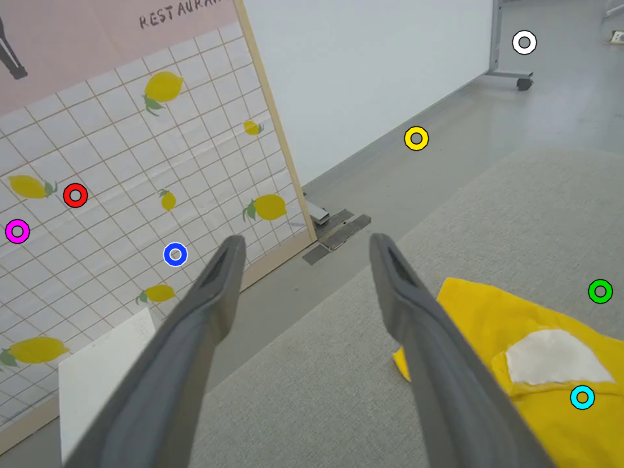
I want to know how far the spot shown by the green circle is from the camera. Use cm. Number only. 31.0
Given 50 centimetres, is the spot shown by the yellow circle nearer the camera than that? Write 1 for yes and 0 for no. 0
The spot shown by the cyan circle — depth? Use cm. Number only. 20.8
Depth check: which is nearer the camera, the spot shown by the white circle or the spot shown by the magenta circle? spot shown by the magenta circle
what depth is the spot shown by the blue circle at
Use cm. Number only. 72.2
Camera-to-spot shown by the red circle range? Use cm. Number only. 54.4
